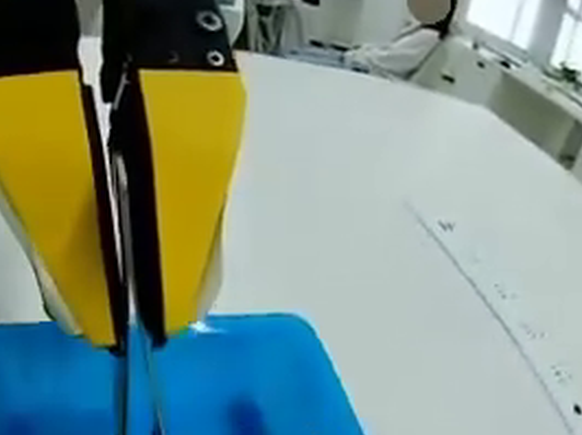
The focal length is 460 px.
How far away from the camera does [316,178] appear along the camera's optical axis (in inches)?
16.02

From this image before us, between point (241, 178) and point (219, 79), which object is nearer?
point (219, 79)

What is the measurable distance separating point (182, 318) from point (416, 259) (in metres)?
0.295

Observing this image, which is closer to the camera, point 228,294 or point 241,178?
point 228,294

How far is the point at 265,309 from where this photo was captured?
251 millimetres

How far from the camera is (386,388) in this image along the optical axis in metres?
0.230

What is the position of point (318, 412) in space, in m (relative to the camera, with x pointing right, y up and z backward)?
(0.013, -0.068, -0.154)

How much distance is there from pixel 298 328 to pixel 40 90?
13.0 cm

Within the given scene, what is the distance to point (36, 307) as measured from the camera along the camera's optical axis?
0.647ft

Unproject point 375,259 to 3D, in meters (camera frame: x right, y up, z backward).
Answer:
(0.061, -0.029, -0.329)

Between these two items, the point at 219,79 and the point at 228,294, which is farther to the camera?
the point at 228,294

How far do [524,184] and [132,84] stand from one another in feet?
2.169

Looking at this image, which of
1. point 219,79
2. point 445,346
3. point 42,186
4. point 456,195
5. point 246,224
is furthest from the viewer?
point 456,195

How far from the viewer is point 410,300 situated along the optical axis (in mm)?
300

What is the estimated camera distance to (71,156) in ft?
0.223

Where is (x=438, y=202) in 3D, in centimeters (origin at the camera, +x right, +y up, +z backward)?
(15.1, 1.6, -45.2)

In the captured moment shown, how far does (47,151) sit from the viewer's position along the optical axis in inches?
2.60

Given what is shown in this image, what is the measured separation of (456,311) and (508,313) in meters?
0.059

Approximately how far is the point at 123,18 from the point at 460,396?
25.0 cm

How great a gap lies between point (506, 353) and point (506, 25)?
5.452 meters

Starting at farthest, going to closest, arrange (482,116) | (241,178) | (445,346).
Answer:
(482,116) > (241,178) > (445,346)

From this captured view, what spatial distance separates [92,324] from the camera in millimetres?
67

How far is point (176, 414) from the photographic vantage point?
175 millimetres
